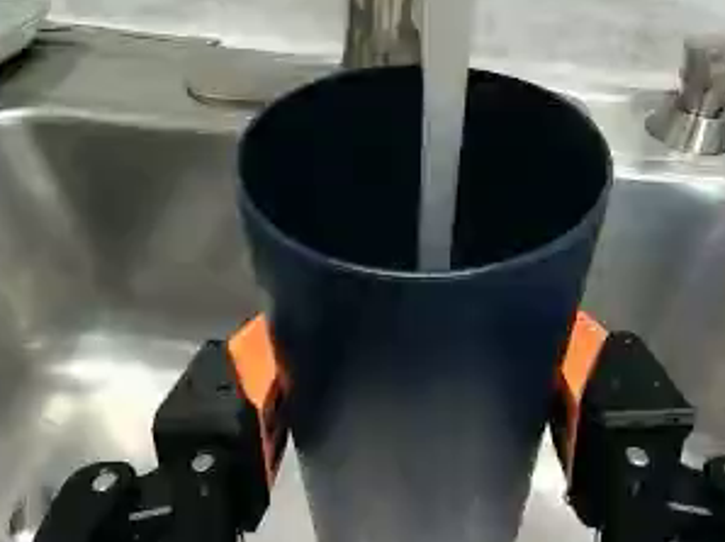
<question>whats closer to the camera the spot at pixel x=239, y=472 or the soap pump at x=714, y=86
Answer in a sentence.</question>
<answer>Between the spot at pixel x=239, y=472 and the soap pump at x=714, y=86, the one closer to the camera is the spot at pixel x=239, y=472.</answer>
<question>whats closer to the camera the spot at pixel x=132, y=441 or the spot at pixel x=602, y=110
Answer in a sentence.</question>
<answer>Between the spot at pixel x=132, y=441 and the spot at pixel x=602, y=110, the one closer to the camera is the spot at pixel x=602, y=110.</answer>
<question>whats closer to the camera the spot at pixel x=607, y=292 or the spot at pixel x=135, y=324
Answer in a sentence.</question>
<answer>Between the spot at pixel x=607, y=292 and the spot at pixel x=135, y=324, the one closer to the camera is the spot at pixel x=607, y=292.</answer>
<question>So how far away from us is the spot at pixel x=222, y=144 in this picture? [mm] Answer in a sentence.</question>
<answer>From the look of it, the spot at pixel x=222, y=144 is 361 millimeters from the camera.</answer>
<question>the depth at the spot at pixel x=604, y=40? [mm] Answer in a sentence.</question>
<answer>The spot at pixel x=604, y=40 sits 386 millimeters from the camera.</answer>
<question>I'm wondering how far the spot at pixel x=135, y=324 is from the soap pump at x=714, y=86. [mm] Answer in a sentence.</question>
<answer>Taking depth into account, the soap pump at x=714, y=86 and the spot at pixel x=135, y=324 are 422 millimeters apart.</answer>
